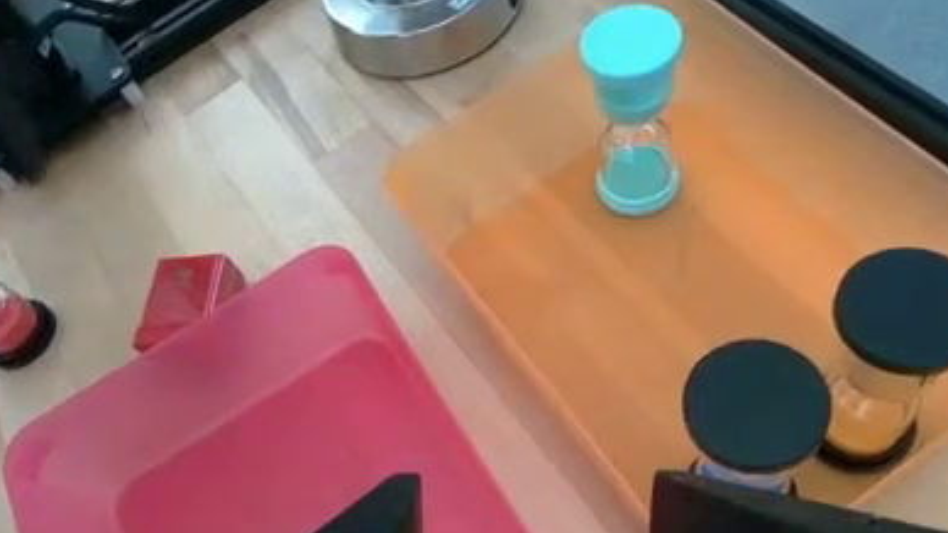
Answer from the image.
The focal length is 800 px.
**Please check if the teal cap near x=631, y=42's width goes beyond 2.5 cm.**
yes

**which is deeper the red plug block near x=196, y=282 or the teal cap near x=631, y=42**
the red plug block

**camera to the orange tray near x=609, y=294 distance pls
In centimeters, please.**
40.4 cm

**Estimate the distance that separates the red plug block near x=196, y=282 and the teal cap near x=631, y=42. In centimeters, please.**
25.7 cm

